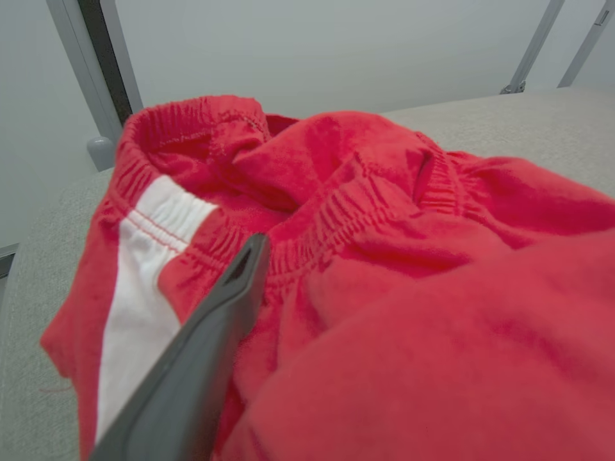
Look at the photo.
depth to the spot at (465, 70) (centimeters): 77.8
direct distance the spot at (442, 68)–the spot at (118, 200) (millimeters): 837
